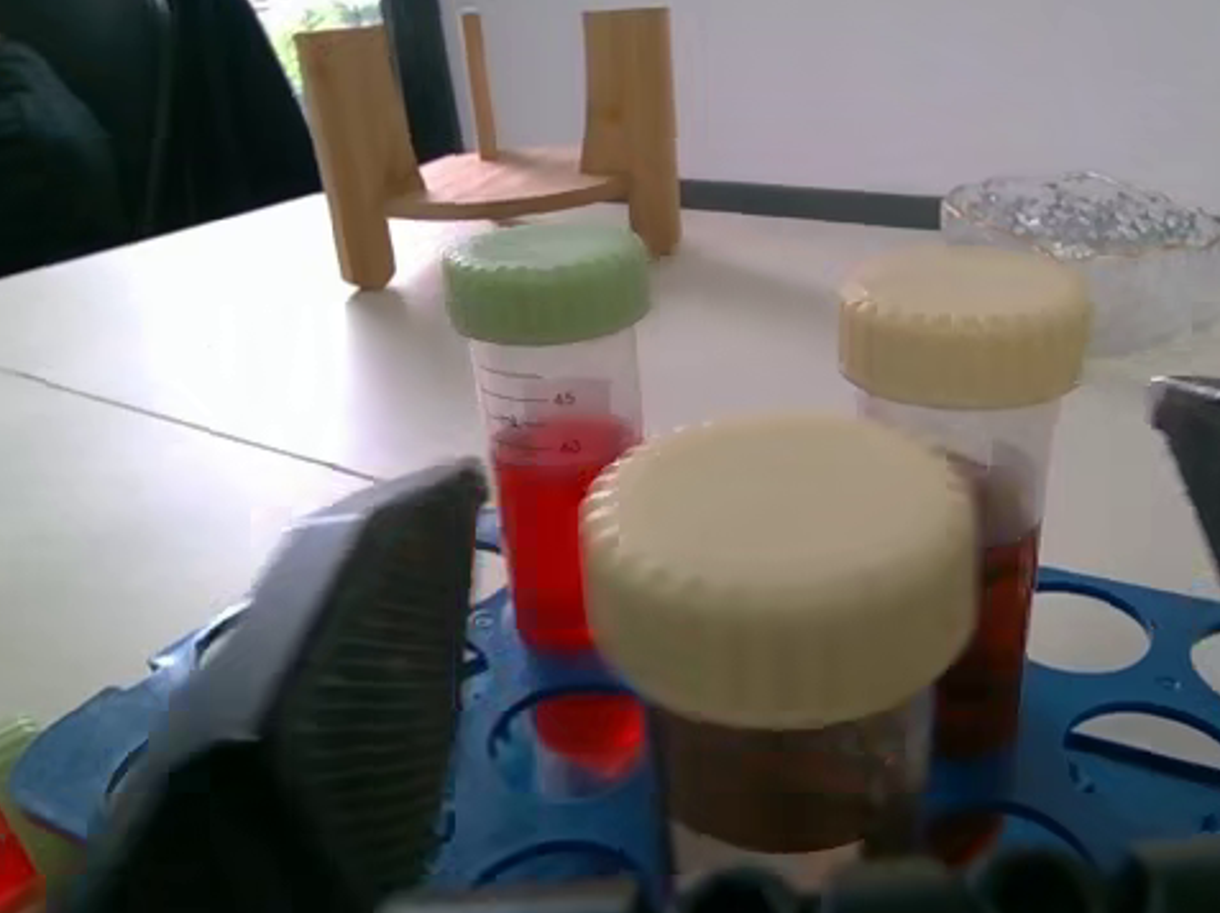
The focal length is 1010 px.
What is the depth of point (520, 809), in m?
0.138
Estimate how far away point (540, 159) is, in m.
0.626
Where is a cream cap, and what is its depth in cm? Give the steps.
Location: (778, 563)
Endpoints: (586, 571), (973, 571)
Span in pixels = 973 - 586 = 387 px
Actual span ≈ 3.2 cm
Depth = focal length × actual span / span in pixels = 1010 × 3.2 / 387 = 8.4 cm
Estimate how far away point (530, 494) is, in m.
0.168
